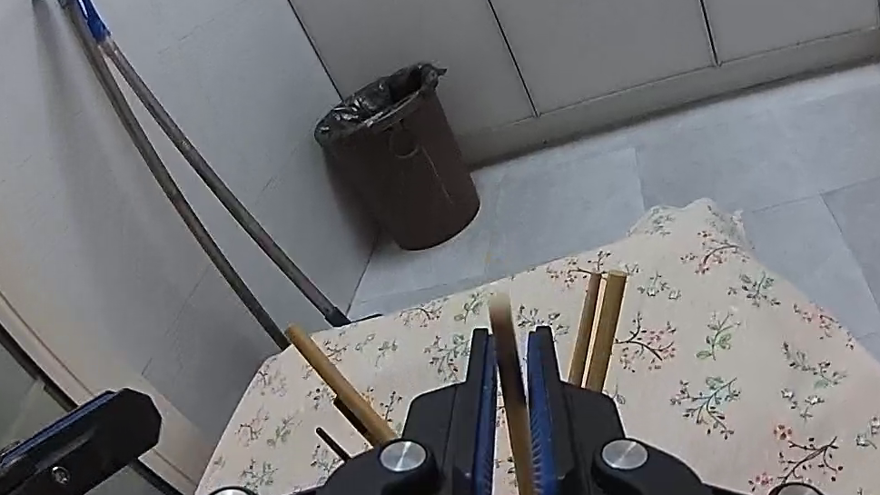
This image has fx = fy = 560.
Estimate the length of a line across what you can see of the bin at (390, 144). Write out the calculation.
Actual size ≈ 36.0 cm
Opposite edges: (368, 85), (456, 233)
Size in the image = sqrt((456 - 368)^2 + (233 - 85)^2) = 172 px
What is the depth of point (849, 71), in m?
1.045
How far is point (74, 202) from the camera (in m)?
0.528
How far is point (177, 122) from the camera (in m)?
0.734
